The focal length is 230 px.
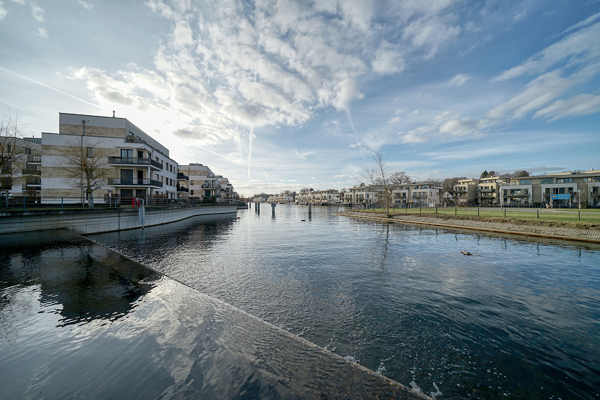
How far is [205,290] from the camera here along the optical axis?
7.29m

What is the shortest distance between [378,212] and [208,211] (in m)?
36.7

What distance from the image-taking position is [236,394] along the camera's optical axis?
3105mm

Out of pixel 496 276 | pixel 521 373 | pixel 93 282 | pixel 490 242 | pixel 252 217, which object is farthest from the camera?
pixel 252 217

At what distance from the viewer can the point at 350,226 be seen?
28625 mm

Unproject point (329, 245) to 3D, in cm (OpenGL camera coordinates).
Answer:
(204, -315, -1573)

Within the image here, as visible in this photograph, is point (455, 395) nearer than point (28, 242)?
Yes

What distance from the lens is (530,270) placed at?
9891 mm

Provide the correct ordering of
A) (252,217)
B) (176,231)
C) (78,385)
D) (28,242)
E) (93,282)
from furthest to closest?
(252,217) > (176,231) > (28,242) > (93,282) > (78,385)

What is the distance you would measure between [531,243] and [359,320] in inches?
733

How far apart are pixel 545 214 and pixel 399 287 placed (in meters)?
33.7

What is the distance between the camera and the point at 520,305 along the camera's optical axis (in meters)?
6.57

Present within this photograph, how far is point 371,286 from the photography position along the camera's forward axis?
796cm

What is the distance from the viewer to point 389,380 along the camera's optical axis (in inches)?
135

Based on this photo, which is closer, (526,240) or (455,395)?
(455,395)

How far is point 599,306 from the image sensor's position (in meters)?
6.50

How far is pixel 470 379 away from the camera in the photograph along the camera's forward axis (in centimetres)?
379

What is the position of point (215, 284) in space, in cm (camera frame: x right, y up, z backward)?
(-288, -290, -786)

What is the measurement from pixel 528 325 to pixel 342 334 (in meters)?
4.58

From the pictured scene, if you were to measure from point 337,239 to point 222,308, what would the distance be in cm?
1356

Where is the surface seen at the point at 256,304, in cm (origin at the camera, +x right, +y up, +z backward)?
(-122, -292, -640)

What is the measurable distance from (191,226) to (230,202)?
39.7 meters

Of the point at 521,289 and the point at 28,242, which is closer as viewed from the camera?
the point at 521,289
